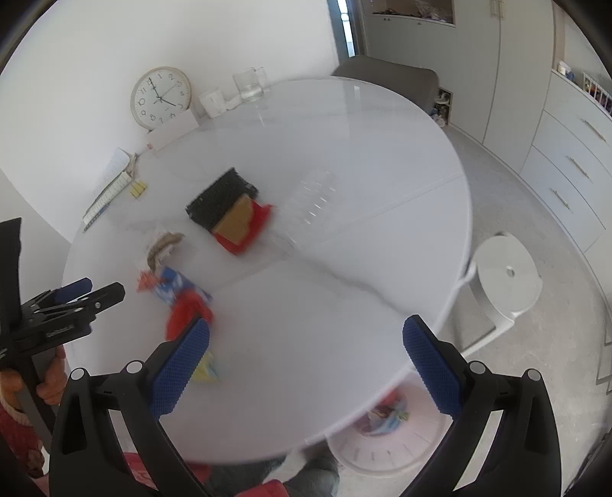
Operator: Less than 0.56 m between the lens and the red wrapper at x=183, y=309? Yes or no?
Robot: yes
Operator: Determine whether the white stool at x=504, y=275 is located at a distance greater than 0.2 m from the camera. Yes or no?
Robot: yes
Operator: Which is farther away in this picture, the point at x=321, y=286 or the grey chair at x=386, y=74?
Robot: the grey chair at x=386, y=74
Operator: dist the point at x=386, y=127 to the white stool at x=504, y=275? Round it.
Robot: 0.55 m
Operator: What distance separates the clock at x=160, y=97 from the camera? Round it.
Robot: 0.60 m
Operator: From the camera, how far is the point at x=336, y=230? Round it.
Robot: 0.34 m
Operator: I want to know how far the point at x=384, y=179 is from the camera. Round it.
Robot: 0.37 m
